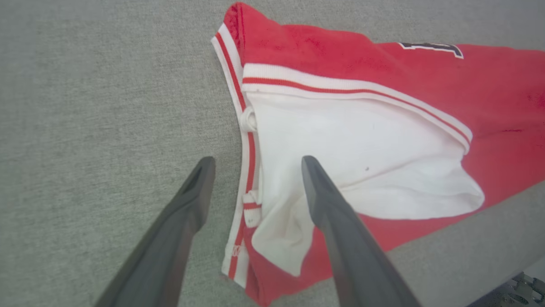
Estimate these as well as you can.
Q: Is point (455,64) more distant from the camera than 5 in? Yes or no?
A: Yes
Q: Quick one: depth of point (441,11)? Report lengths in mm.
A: Roughly 229 mm
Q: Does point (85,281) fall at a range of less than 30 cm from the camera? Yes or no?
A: Yes
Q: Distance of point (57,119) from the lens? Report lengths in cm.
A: Roughly 13.1 cm
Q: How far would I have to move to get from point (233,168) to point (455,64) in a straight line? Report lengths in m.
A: Roughly 0.222 m
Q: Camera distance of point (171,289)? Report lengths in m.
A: Roughly 0.065 m
